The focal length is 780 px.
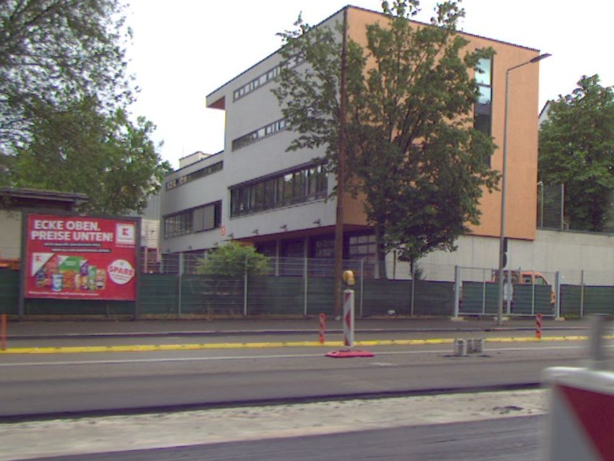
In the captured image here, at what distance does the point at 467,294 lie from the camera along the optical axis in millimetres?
33674

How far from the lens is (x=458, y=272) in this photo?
132 feet

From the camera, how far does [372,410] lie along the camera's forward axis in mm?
9019

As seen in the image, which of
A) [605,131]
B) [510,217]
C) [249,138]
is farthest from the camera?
[605,131]

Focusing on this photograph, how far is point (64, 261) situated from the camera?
2541 centimetres

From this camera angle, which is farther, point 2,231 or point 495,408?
point 2,231

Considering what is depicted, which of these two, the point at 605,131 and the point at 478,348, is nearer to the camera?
the point at 478,348

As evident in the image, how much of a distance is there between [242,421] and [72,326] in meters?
15.6

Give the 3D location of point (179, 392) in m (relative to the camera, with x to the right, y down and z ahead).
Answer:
(-1.55, 1.89, 9.41)

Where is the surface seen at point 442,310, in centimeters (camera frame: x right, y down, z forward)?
(577, 330, 3270)

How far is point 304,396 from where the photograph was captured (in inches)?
384

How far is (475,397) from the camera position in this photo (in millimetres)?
10040

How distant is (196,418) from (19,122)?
743 inches

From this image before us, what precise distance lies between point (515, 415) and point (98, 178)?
6475 cm

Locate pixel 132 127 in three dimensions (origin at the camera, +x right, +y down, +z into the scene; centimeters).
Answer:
(-1438, -814, 6540)

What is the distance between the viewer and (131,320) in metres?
24.8

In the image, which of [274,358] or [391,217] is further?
[391,217]

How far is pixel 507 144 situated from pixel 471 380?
32.6 meters

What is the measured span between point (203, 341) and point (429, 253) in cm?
2411

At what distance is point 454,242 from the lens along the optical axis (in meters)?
40.2

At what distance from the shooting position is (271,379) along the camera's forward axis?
10570 mm

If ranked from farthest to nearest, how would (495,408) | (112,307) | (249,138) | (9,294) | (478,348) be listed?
(249,138) → (112,307) → (9,294) → (478,348) → (495,408)

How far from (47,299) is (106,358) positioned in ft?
44.5
